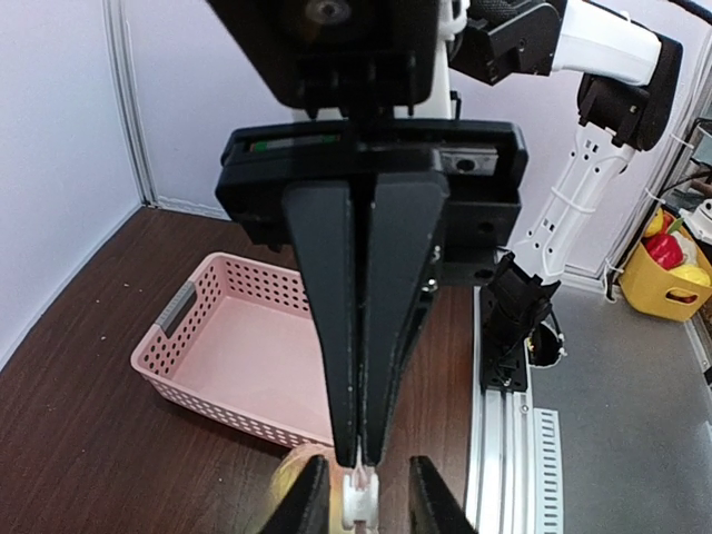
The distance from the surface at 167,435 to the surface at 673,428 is 0.74 m.
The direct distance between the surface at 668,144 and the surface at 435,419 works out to 0.58 m.
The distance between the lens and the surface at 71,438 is 0.35 m.
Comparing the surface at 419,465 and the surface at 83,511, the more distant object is the surface at 83,511.
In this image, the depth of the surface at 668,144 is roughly 0.46 m.
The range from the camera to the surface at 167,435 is 0.38 m.
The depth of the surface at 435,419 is 0.44 m.
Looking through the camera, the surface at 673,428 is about 0.43 m away.
